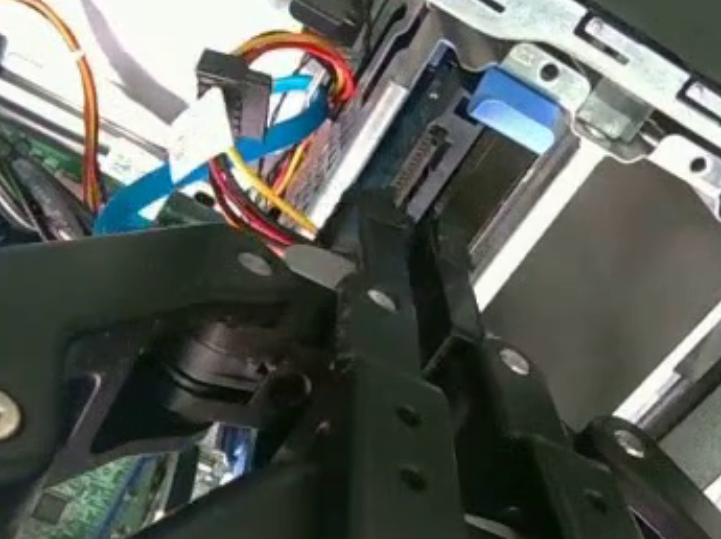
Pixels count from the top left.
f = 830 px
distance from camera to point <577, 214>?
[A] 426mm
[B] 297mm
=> [B] 297mm
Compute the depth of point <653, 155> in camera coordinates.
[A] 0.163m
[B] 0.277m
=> [A] 0.163m
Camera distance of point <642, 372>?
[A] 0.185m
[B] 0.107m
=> [A] 0.185m
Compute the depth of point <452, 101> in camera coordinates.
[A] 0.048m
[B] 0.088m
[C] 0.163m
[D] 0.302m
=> [C] 0.163m
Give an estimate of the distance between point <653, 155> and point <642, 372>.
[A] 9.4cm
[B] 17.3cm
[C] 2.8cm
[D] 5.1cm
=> [D] 5.1cm
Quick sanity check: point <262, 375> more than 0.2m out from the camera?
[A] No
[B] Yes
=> [A] No
